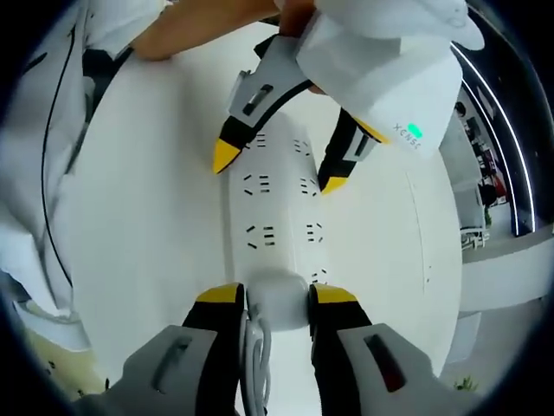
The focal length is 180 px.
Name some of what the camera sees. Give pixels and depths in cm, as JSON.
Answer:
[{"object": "strip", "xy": [281, 217], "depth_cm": 14.9}, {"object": "charger", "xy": [279, 299], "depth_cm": 9.1}]

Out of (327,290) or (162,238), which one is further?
(162,238)

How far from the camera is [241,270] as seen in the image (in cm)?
14.0

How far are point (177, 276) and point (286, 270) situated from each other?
95 mm

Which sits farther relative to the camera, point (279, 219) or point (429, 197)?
point (429, 197)

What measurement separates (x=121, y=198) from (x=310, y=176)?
18.9 centimetres

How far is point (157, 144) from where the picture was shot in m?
0.152

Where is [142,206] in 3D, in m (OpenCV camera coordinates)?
(-0.123, 0.000, 0.135)

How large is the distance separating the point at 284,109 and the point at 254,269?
0.682 feet

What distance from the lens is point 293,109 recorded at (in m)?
0.235

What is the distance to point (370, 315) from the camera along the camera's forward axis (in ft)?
0.666

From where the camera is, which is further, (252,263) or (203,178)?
(203,178)

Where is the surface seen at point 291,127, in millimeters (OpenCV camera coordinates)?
(16, -84, 183)

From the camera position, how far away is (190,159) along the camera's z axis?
0.164 meters

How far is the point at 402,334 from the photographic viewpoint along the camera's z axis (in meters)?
0.226

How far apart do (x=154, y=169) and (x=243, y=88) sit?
11.7 cm

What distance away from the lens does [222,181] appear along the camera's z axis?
17.2 centimetres

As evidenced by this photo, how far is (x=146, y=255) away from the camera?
0.127m
